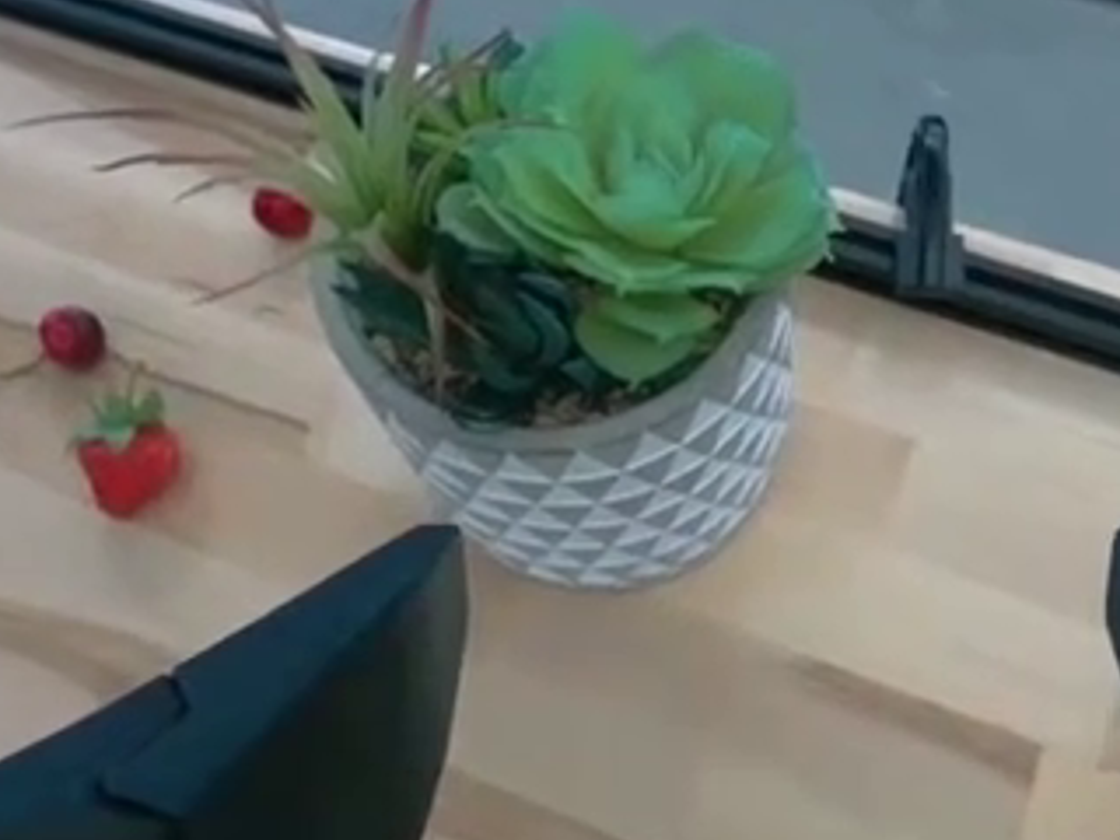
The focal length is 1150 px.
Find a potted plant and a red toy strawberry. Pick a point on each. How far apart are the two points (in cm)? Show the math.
Potted plant: at (565, 190), depth: about 27.3 cm
Red toy strawberry: at (124, 449), depth: about 38.9 cm
Difference across the image: about 18.0 cm
Depth difference = 38.9 - 27.3 = 11.6 cm
Total distance = sqrt(difference across the image^2 + depth difference^2) = sqrt(18.0^2 + 11.6^2) = 21.4 cm
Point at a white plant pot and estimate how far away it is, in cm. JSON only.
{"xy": [603, 502], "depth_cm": 30.9}
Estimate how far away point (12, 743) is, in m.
0.370
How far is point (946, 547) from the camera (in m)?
0.394
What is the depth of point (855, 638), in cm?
38.0
